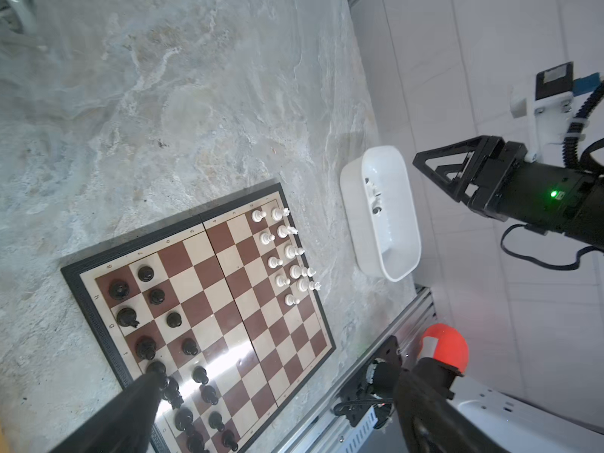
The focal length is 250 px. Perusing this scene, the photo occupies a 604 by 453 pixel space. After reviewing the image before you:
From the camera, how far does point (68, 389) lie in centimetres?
21.7

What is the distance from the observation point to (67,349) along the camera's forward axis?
0.22m

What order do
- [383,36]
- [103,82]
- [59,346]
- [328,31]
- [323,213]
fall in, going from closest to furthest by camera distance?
[59,346] < [103,82] < [323,213] < [328,31] < [383,36]

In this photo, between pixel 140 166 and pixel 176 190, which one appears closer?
pixel 140 166

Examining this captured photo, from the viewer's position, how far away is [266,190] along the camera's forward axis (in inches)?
15.27

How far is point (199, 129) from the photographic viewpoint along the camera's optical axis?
343 mm

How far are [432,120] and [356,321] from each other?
468 mm

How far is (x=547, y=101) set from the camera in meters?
0.29

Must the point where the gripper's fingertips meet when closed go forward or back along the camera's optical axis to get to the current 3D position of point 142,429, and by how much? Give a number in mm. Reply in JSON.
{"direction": "back", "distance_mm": 19}

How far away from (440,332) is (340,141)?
473 millimetres

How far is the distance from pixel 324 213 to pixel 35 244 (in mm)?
403

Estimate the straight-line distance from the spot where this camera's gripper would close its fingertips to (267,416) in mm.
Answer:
321

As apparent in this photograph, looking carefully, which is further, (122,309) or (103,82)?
(103,82)

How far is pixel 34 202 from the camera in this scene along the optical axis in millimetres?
221

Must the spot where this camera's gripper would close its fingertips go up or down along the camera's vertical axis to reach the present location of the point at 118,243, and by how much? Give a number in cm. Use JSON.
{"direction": "up", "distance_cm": 3.9}

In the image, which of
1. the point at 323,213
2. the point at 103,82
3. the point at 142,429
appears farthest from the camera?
the point at 323,213

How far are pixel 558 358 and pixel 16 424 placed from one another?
911 millimetres

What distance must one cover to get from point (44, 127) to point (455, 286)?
0.84m

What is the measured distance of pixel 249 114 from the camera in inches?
15.79

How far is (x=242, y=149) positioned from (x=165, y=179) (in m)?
0.12

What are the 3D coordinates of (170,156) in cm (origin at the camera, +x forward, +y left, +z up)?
(31.2, 16.9, 8.3)

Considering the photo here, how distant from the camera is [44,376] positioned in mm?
207

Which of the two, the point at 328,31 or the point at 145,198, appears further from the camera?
the point at 328,31

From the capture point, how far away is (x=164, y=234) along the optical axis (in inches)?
11.05

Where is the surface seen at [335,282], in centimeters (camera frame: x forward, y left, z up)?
(48.9, -6.1, -10.2)

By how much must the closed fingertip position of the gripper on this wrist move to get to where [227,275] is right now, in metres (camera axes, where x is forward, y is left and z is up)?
(0.236, 0.090, -0.005)

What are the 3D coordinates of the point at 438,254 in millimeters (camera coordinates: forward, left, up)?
(710, -358, -72)
